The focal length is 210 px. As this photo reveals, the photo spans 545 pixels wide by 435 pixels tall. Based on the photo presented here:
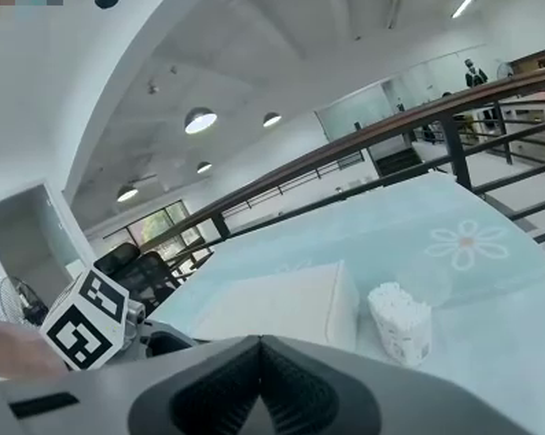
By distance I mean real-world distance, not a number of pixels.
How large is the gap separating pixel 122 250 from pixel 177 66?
3.59m

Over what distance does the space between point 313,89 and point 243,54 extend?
2.78 meters

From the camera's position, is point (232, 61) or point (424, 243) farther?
point (232, 61)

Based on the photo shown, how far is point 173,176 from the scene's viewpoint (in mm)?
5773

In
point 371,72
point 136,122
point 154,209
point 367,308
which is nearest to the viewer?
point 367,308

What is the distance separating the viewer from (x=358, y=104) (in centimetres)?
598.1

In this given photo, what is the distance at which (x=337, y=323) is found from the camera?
20.9 cm

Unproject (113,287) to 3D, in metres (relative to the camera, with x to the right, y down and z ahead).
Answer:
(-0.181, 0.079, 0.191)

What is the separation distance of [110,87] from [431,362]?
208.2 cm

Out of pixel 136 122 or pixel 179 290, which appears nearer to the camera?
pixel 179 290

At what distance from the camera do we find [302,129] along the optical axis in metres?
6.42

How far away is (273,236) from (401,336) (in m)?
0.69

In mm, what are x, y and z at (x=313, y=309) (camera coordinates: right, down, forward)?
(52, 114, 242)

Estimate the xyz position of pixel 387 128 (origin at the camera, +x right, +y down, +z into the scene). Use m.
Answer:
(0.484, -0.376, 0.784)

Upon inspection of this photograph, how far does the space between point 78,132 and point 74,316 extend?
232.5 centimetres

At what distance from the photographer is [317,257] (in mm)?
520

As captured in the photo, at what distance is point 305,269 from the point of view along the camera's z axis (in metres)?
0.33

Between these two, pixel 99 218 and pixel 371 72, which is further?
pixel 371 72

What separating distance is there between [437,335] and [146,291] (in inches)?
61.48

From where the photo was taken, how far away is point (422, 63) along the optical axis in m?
4.79

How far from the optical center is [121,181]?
4.93m

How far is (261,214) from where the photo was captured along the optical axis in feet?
21.67

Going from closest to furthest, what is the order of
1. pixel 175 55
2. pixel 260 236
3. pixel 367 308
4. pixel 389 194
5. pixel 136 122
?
pixel 367 308 < pixel 389 194 < pixel 260 236 < pixel 175 55 < pixel 136 122
